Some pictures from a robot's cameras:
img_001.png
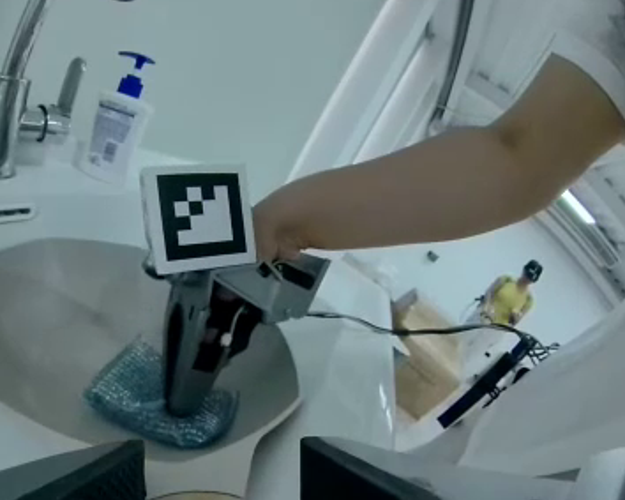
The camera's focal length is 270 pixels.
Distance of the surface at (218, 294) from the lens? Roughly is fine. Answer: ~172 millimeters.
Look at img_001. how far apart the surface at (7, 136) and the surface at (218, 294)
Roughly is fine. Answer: ~278 millimeters.
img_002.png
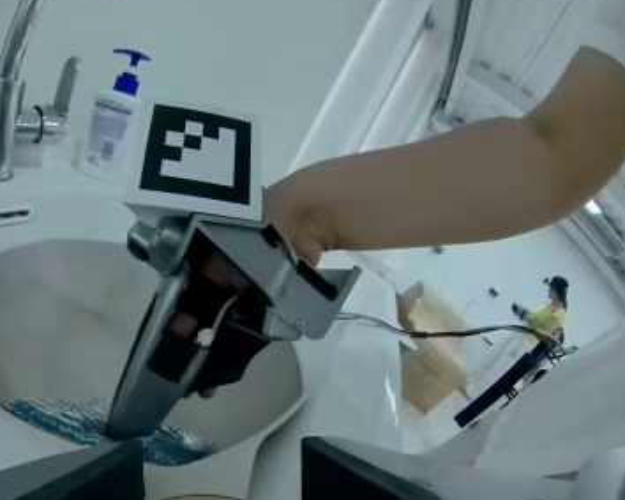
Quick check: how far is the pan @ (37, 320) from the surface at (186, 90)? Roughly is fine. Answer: ~600 millimeters.
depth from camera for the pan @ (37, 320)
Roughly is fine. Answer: ~162 millimeters.
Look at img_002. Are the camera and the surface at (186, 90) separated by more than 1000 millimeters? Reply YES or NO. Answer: NO.
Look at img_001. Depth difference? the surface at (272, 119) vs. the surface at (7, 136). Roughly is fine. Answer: ~771 millimeters.
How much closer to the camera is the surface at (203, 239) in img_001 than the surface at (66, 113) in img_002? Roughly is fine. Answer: 67 millimeters.
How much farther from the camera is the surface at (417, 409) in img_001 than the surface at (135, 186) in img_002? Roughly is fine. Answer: 1768 millimeters.
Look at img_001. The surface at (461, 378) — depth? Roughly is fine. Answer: ~1813 millimeters.
